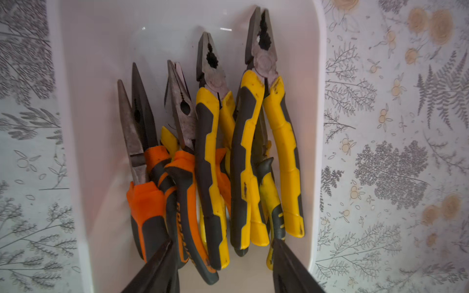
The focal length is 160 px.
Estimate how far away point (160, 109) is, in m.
0.15
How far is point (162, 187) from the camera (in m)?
0.12
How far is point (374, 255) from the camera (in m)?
0.23
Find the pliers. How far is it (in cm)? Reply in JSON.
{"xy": [181, 167], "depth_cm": 11.8}
